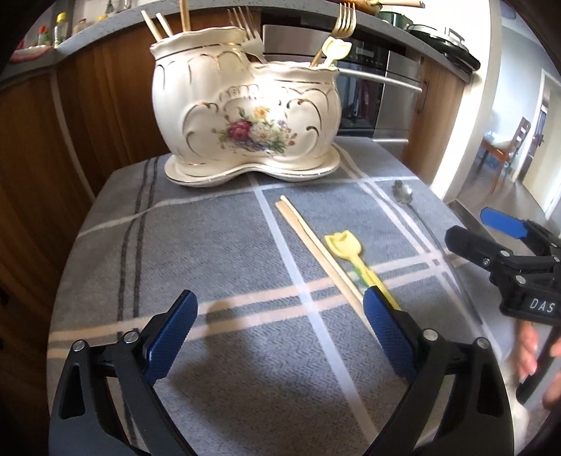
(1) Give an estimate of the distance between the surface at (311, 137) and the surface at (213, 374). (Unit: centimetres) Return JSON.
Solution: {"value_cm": 18.1}
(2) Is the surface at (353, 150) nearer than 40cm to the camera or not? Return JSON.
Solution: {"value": true}
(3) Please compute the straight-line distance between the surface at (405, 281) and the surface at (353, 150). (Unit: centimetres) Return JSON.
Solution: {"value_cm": 20.2}
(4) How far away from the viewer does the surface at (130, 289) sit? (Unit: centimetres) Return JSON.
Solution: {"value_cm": 12.6}
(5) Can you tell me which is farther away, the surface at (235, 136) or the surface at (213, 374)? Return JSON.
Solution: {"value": "surface at (235, 136)"}
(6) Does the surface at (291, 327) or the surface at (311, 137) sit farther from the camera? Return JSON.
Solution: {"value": "surface at (311, 137)"}
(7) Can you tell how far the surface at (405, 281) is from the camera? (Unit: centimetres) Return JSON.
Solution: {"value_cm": 13.9}
